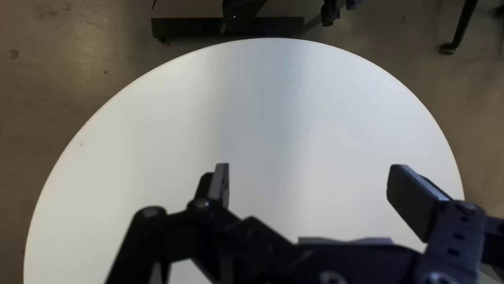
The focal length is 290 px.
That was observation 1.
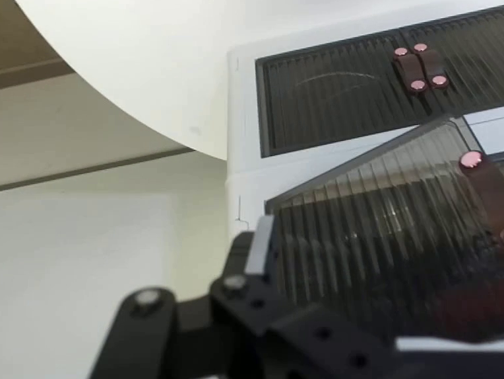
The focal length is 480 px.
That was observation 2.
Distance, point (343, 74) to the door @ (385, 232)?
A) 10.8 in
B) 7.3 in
A
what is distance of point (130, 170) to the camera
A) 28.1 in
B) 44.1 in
B
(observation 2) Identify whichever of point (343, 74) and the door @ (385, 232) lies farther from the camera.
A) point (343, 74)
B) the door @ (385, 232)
A
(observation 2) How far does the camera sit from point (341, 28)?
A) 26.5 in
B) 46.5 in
A
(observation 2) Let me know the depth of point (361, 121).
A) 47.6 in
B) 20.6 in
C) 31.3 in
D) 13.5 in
B
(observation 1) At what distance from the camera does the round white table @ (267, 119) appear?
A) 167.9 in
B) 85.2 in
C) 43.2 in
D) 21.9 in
D
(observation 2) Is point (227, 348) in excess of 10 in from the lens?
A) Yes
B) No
B
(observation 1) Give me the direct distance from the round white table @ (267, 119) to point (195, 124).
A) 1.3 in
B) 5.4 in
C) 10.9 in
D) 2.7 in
B
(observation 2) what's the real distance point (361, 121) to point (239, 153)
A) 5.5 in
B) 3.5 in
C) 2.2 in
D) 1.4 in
A
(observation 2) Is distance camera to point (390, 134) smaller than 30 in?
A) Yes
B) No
A
